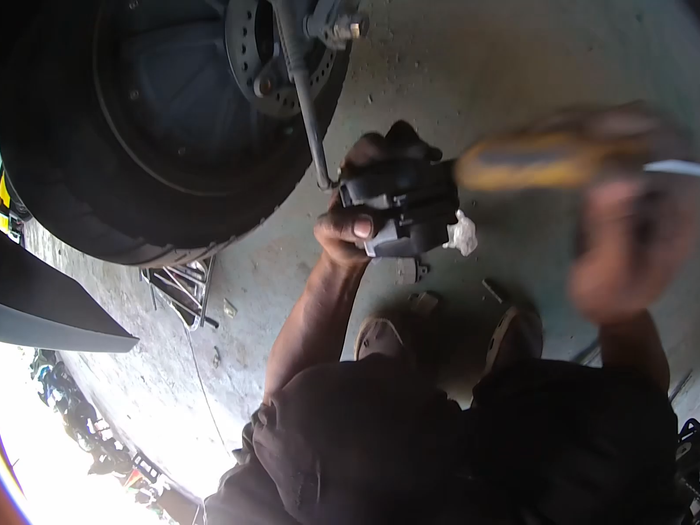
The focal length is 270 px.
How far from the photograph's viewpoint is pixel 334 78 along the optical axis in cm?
31.8

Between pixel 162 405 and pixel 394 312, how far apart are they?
1.142m

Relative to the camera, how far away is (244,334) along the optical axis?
59.1 cm

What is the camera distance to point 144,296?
2.194ft

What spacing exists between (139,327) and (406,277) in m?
0.928

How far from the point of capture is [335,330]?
12.01 inches

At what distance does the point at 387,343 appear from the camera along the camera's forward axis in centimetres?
45.1

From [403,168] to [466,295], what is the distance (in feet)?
1.075

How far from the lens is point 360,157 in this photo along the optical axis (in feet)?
0.635

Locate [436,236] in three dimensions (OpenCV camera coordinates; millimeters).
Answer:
(63, -19, 189)

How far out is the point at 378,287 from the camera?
1.554 feet

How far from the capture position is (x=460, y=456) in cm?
39.7

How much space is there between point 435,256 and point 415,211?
27.5cm

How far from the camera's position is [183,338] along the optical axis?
0.664 m

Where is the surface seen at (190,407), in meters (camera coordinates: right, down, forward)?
(-0.606, 0.528, 0.772)

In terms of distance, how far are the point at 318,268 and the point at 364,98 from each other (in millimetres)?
306

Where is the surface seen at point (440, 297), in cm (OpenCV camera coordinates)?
(15.5, 6.1, 44.4)
